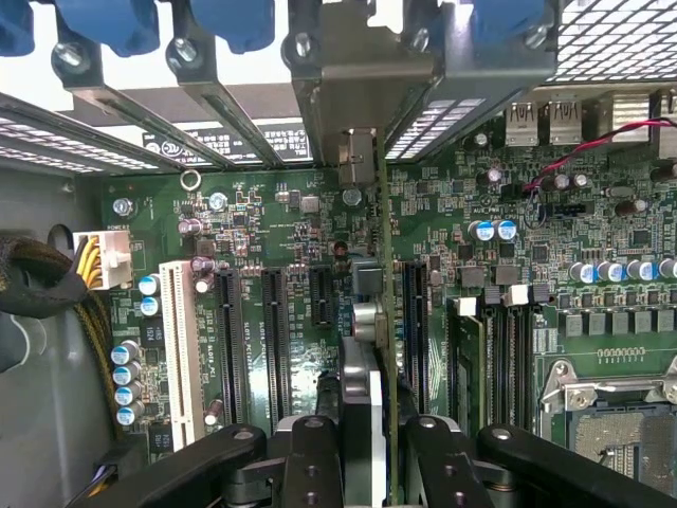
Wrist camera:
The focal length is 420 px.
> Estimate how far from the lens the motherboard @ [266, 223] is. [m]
0.182m.
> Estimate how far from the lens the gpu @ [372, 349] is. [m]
0.131m.
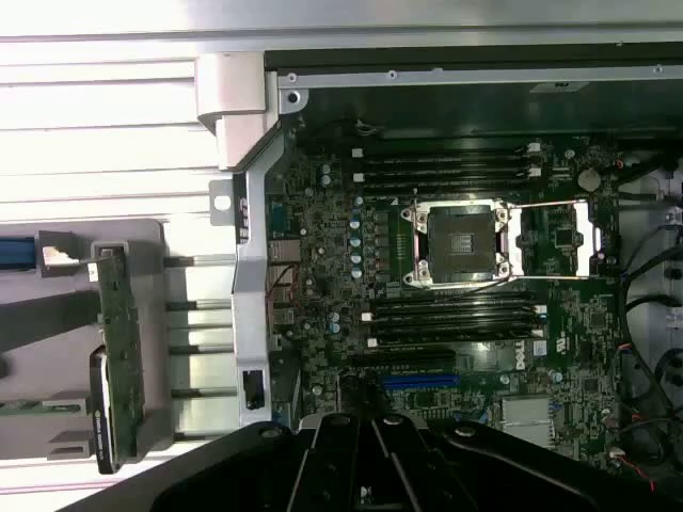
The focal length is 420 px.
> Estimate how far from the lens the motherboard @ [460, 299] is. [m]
0.363m.
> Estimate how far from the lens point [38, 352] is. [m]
0.367m.
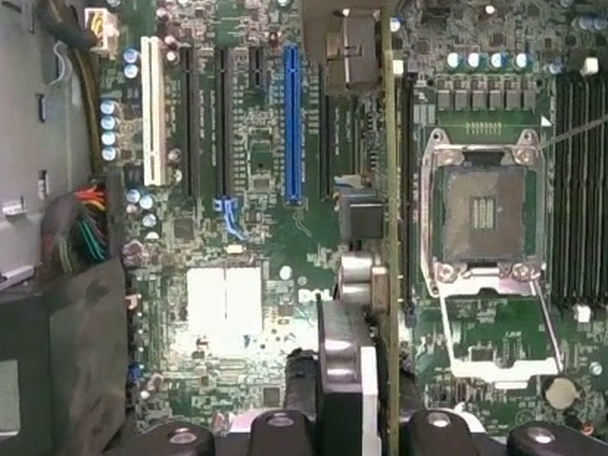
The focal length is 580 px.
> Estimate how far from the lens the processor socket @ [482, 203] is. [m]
0.350m.
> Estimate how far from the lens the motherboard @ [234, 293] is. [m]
0.355m.
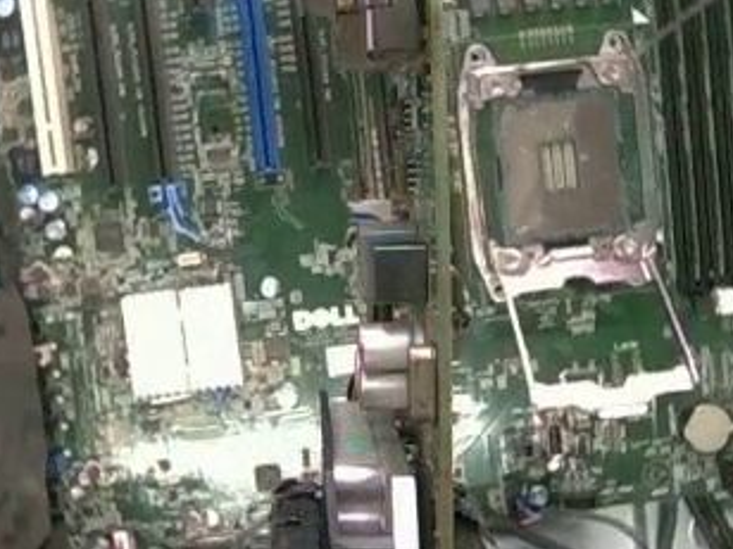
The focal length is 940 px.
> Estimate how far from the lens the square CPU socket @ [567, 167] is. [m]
0.378m.
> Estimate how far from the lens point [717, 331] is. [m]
0.390m.
